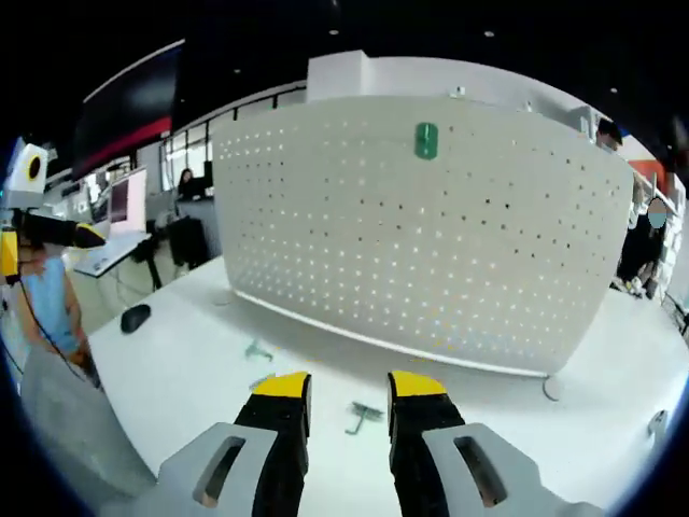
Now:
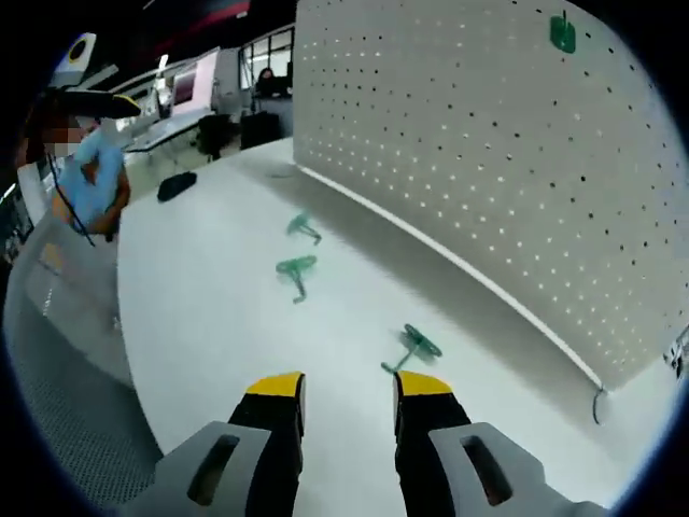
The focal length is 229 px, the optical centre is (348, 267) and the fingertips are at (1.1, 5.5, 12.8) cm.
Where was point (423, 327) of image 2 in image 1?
[366, 400]
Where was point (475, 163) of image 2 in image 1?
[389, 260]
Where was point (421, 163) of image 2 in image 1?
[347, 270]
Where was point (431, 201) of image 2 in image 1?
[360, 300]
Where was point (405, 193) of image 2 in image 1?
[340, 297]
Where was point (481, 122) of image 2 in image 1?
[384, 225]
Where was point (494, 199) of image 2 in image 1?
[410, 284]
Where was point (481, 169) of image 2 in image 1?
[395, 264]
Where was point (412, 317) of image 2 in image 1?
[358, 395]
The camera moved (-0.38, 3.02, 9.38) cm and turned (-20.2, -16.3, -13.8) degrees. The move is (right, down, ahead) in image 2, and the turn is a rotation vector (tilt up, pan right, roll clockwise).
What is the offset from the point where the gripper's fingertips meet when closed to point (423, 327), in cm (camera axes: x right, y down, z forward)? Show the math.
Match in image 1: (366, 400)
Lens distortion: too large to triangulate
Depth by eye ≈ 20.8 cm
Right of the camera ≈ 7.2 cm
Down from the camera ≈ 5.8 cm
From the fingertips = (right, down, depth) - fingertips = (7.2, 5.8, 20.8) - (1.1, 5.5, 12.8) = (6.1, 0.3, 8.0) cm
Between the fingers? no
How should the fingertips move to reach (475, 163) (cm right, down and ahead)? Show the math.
Match in image 1: (389, 260)
Lens distortion: too large to triangulate
Depth by eye ≈ 19.2 cm
Right of the camera ≈ 13.1 cm
Down from the camera ≈ -10.8 cm
From the fingertips = (right, down, depth) - fingertips = (13.1, -10.8, 19.2) - (1.1, 5.5, 12.8) = (12.0, -16.3, 6.4) cm
Between the fingers? no
